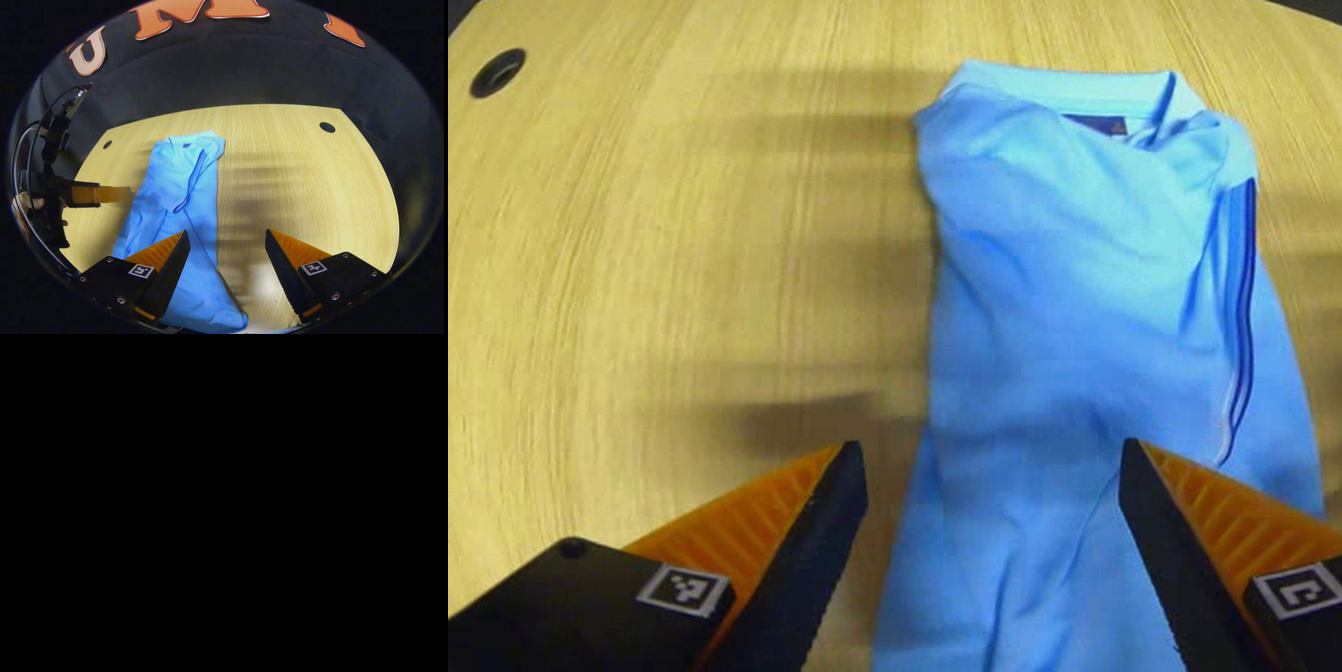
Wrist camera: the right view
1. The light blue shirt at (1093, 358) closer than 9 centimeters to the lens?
no
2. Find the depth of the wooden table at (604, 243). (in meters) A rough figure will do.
The depth is 0.25 meters.
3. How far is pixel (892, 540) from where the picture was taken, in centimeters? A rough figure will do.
It's roughly 21 centimeters from the lens.
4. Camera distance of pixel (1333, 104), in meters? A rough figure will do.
Around 0.27 meters.
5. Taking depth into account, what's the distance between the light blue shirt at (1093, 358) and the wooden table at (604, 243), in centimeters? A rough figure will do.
Somewhere around 25 centimeters.
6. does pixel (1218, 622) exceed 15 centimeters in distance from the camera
no
